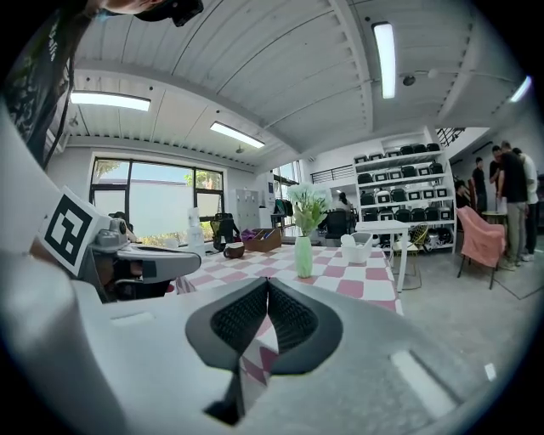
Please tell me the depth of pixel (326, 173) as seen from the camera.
569.9 centimeters
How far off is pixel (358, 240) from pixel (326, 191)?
32.2 centimeters
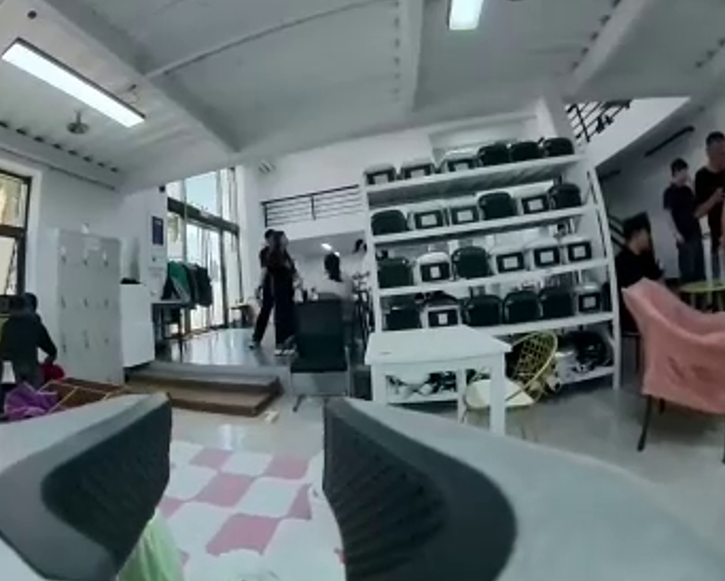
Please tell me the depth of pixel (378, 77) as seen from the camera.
261.5 centimeters
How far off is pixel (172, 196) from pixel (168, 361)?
267.8 centimeters
